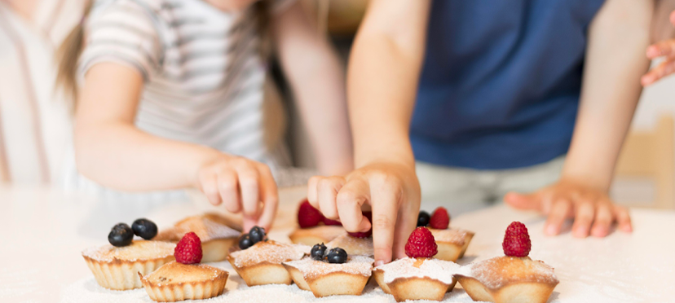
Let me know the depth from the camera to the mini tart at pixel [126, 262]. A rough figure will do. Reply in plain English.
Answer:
Somewhere near 551 mm.
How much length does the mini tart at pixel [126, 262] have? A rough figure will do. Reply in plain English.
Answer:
Around 65 mm, longest side.
